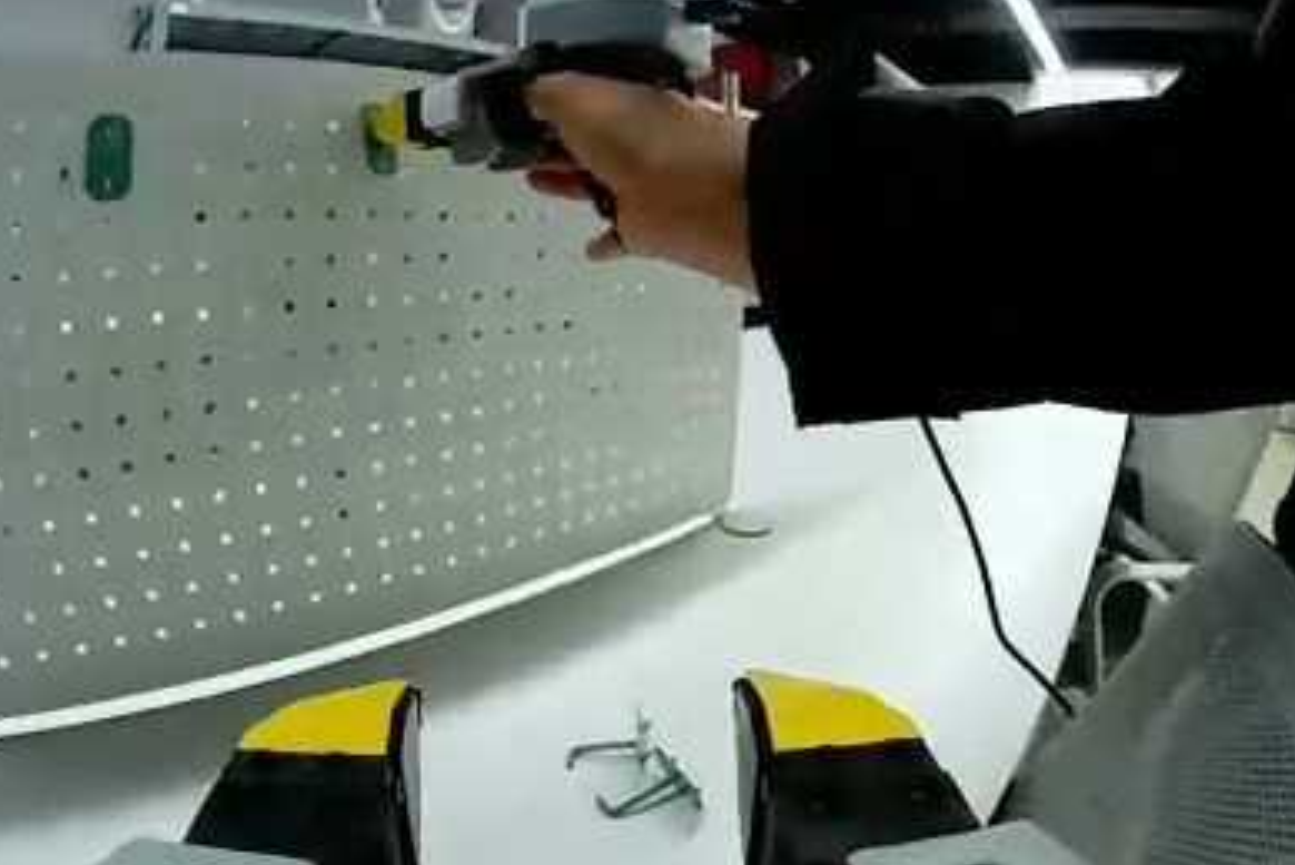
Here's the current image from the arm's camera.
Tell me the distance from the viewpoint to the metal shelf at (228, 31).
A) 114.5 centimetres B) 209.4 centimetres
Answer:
B) 209.4 centimetres
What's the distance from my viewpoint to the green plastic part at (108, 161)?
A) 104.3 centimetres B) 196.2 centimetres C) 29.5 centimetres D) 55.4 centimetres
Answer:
C) 29.5 centimetres
